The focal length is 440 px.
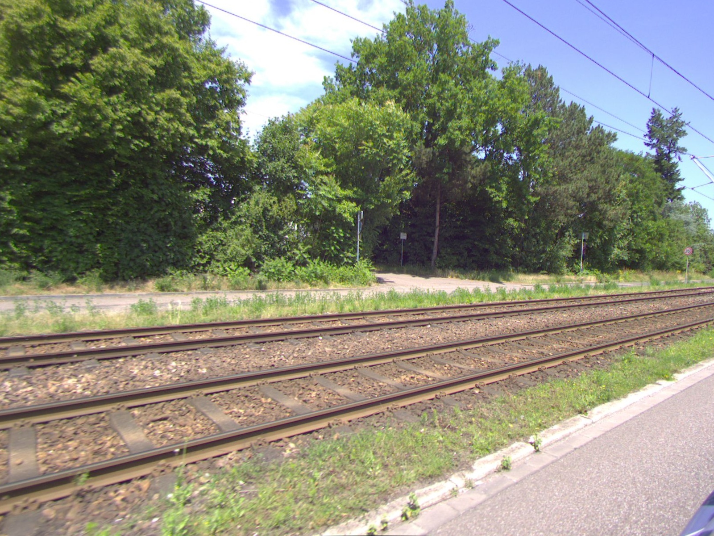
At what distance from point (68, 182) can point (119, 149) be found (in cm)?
244

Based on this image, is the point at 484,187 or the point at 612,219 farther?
the point at 612,219

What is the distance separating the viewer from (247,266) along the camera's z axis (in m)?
18.9

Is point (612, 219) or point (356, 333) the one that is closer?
point (356, 333)

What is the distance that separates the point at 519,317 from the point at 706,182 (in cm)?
1932

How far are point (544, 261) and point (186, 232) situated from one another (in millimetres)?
26788

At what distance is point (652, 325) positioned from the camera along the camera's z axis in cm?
1087

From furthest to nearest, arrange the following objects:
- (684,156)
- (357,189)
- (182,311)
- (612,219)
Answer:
(684,156) > (612,219) > (357,189) > (182,311)

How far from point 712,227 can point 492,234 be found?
51.1 m

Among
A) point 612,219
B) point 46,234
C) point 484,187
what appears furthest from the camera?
point 612,219

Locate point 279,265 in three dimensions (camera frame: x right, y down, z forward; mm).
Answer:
(-3146, -96, 18337)

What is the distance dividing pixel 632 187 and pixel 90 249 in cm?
4163

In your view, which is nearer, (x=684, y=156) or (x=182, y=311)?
(x=182, y=311)

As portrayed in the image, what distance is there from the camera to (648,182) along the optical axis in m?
40.6

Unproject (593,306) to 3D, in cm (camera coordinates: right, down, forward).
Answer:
(796, 124, 1453)

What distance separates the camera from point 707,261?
196ft

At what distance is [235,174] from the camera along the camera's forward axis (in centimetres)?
2162

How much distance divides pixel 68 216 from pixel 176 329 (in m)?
9.08

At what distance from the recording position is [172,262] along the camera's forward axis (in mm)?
17147

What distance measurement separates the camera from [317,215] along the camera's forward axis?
20896mm

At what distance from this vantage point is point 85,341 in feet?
23.6

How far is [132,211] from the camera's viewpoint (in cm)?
1527

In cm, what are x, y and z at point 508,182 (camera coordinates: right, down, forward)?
(1017, -547, 2918)
